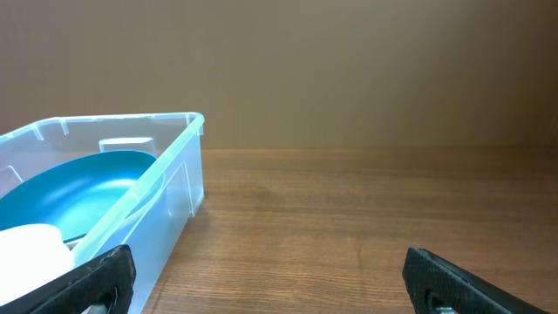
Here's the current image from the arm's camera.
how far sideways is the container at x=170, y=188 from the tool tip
The lateral offset of the container at x=170, y=188 from the gripper fingertips is 4.9 in left.

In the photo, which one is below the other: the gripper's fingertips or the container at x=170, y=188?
In the photo, the gripper's fingertips are below the container at x=170, y=188.

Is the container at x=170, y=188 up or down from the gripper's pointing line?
In the gripper's frame, the vertical direction toward the container at x=170, y=188 is down.

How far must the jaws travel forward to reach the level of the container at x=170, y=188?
The remaining forward travel before the fingers are even with the container at x=170, y=188 is 8.3 in.

